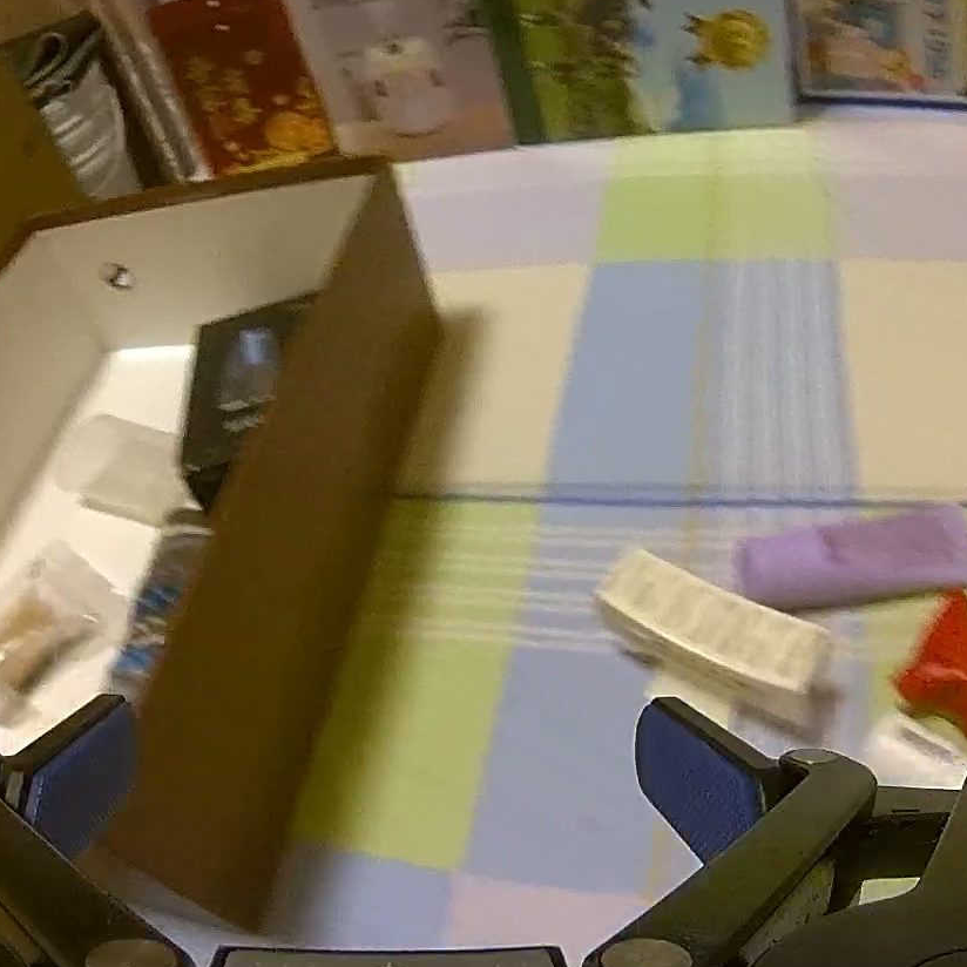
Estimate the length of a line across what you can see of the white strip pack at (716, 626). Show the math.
True size ≈ 3.3 cm
Edges: (693, 678), (732, 591)
Size in pixels = √((732 - 693)² + (678 - 591)²) = 95 px
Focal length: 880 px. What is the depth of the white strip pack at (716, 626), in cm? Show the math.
Distance from the camera = focal length × true size / size in pixels = 880 × 3.3 / 95 = 30.6 cm
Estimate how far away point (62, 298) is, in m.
0.517
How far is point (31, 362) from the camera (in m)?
0.497
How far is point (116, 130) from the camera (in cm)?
146.0
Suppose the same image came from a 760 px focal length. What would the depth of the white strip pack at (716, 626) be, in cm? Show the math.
Distance from the camera = focal length × true size / size in pixels = 760 × 3.3 / 95 = 26.4 cm
